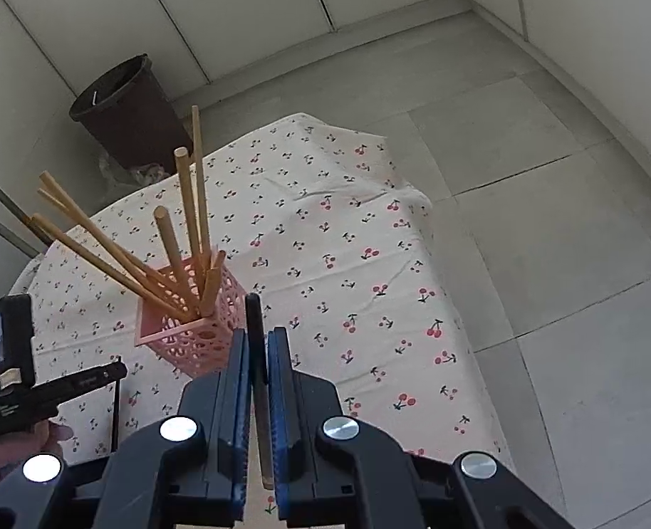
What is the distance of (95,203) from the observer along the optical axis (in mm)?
1113

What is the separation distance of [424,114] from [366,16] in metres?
0.428

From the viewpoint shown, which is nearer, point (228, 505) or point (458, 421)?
point (228, 505)

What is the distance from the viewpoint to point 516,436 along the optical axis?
50.6 cm

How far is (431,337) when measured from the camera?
35.3 cm

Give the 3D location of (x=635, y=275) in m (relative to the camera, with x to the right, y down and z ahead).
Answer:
(0.487, 0.025, 0.559)

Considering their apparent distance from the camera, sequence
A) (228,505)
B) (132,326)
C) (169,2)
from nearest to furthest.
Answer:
(228,505) → (132,326) → (169,2)

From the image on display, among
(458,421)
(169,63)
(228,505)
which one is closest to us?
(228,505)

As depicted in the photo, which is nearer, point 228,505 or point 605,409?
point 228,505

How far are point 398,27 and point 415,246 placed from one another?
1.021 m

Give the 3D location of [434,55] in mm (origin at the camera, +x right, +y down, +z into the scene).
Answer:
(311, -550, 1065)

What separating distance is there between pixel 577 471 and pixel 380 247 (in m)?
0.392

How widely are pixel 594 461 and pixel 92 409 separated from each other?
60.6 centimetres

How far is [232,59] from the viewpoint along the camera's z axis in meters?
1.159

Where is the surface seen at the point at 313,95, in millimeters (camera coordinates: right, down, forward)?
(-26, -461, 1138)

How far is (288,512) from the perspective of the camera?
0.066 meters

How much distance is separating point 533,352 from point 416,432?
338 mm

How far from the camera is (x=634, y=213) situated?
61.3 centimetres

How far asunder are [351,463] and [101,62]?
1344mm

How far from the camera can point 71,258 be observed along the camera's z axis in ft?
1.959

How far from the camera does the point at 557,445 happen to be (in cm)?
47.7

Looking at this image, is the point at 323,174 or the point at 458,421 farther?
the point at 323,174

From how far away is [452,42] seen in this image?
1.080 meters
